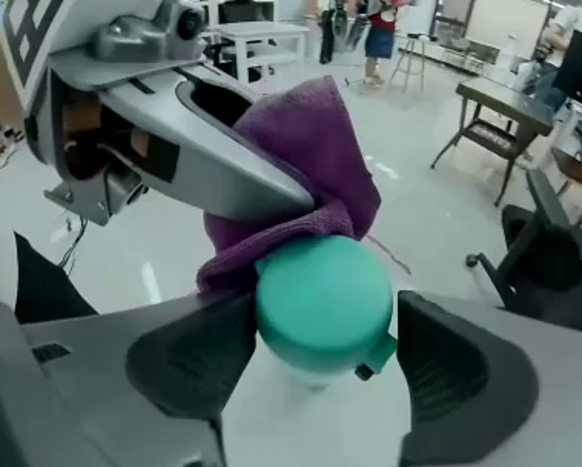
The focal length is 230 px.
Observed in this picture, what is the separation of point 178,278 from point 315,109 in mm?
1182

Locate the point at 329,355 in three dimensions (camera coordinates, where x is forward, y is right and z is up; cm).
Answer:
(7.7, 1.2, -4.2)

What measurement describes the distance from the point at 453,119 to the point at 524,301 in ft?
7.896

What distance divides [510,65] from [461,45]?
1337mm

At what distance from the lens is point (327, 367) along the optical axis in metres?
0.081

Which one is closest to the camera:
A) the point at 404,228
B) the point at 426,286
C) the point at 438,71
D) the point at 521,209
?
the point at 521,209

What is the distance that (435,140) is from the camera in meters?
1.724

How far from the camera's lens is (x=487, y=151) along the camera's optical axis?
5.325 feet

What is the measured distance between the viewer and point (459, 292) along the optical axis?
0.948 metres

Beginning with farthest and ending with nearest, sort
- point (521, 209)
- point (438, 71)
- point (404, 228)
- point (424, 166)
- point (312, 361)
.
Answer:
point (438, 71) → point (424, 166) → point (404, 228) → point (521, 209) → point (312, 361)

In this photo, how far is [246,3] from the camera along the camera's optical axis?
222.1 cm

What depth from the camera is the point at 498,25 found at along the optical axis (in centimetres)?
231.8

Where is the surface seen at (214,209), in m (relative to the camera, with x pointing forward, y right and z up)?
(0.094, -0.031, 0.009)

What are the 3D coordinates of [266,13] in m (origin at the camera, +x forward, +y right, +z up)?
(2.532, -0.496, 3.223)

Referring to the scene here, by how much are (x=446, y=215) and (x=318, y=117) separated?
4.761ft

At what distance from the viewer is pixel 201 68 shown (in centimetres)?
11.6

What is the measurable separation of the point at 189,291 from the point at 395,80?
362.6 cm

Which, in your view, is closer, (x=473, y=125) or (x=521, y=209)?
(x=521, y=209)

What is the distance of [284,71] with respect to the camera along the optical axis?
110.62 inches

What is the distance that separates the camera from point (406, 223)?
122.4 centimetres

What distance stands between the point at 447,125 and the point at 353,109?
3.390 ft

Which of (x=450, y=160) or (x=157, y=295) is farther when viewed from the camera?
(x=450, y=160)

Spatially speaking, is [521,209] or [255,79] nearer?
[521,209]
